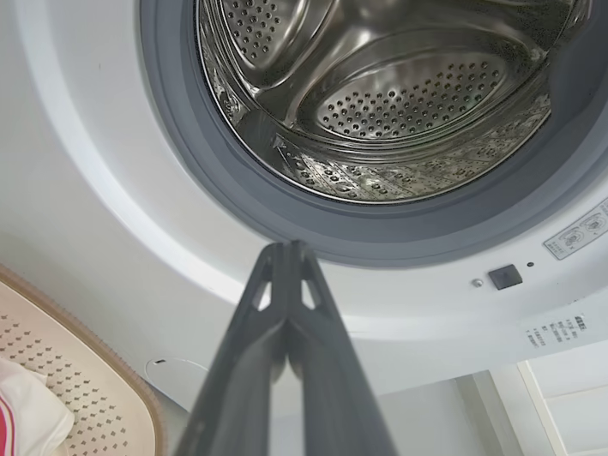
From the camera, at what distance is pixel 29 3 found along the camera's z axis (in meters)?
0.28

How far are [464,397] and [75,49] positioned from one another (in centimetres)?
171.2

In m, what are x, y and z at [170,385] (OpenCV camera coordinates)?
(-0.175, 0.206, 0.545)

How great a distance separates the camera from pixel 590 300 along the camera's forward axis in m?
0.35

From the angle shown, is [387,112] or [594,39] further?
[387,112]

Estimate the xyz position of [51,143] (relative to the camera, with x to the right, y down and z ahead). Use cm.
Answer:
(-20.7, -6.9, 33.7)

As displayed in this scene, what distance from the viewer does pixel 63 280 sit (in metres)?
0.45

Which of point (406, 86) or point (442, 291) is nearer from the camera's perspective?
point (442, 291)

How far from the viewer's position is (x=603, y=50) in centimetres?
27.4

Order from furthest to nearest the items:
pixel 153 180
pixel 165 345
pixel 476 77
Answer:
pixel 476 77 > pixel 165 345 > pixel 153 180

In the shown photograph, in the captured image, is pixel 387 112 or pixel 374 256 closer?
pixel 374 256

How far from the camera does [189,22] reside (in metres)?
0.34

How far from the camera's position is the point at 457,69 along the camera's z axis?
2.128ft

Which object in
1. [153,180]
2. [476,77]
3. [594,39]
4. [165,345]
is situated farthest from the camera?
[476,77]

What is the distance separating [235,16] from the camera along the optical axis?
0.65 meters

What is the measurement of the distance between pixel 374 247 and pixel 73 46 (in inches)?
11.28

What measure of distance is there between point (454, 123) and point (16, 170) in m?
0.62

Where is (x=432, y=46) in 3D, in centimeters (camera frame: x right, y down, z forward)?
(19.1, -27.0, 63.1)

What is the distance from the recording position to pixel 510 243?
353 mm

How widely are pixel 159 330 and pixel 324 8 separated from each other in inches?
19.59

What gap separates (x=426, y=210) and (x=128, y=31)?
285 mm

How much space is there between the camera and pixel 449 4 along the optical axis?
58.7cm

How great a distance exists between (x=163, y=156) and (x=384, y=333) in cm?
26.5
